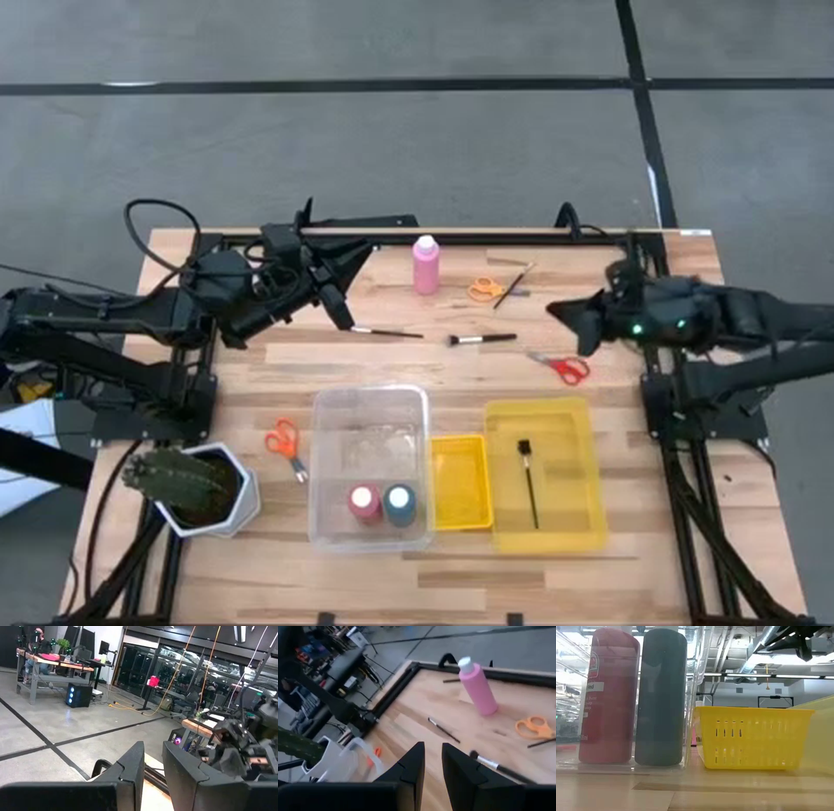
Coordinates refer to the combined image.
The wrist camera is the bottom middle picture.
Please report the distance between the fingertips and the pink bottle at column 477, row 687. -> 0.302 metres.
